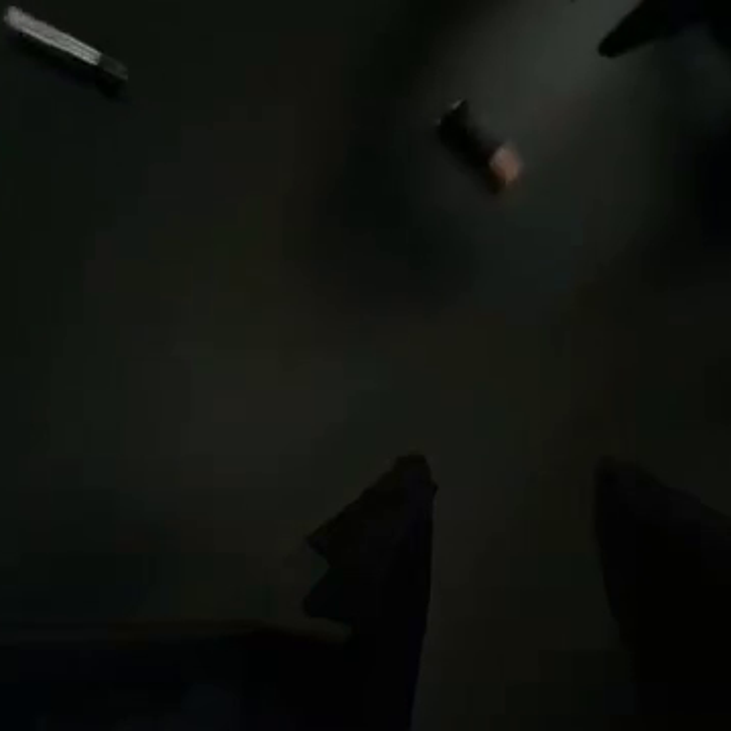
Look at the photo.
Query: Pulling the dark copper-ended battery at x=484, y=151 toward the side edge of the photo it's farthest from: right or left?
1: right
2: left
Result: 2
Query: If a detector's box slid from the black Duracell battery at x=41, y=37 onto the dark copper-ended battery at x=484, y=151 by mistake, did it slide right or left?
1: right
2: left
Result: 1
